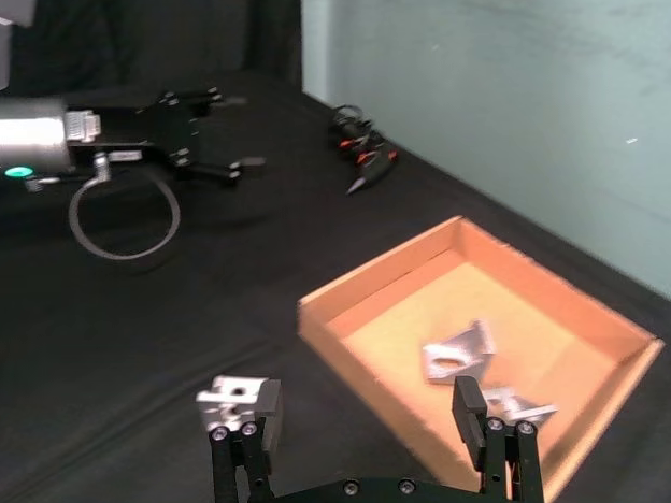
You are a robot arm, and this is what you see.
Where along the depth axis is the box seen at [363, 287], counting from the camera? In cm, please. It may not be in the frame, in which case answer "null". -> 37.1 cm.
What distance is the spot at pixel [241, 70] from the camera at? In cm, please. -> 81.5 cm.
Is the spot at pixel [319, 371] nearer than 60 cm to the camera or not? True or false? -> True.
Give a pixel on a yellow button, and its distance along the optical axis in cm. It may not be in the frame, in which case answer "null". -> null
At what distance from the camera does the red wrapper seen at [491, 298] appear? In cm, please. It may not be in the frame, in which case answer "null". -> null
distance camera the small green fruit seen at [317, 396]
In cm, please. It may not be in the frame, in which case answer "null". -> null
